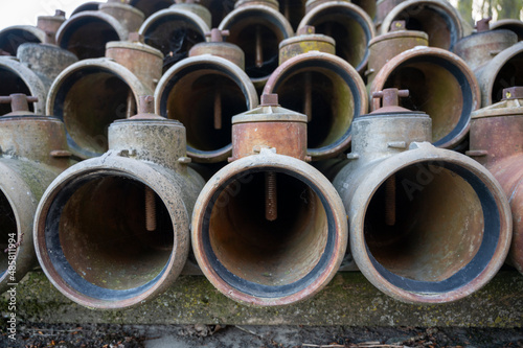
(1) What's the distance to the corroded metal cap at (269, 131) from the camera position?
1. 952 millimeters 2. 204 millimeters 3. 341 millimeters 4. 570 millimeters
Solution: 4. 570 millimeters
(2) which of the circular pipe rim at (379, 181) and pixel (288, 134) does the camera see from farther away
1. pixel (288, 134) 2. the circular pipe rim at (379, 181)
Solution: 1. pixel (288, 134)
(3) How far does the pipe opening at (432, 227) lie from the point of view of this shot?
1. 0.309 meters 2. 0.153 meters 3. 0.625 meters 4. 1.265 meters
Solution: 3. 0.625 meters
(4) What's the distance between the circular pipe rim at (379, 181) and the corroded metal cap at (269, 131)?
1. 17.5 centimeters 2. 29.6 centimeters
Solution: 1. 17.5 centimeters
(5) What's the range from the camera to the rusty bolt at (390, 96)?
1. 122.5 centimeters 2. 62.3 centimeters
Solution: 2. 62.3 centimeters
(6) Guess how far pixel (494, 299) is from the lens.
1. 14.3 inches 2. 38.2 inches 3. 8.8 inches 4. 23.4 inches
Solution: 4. 23.4 inches
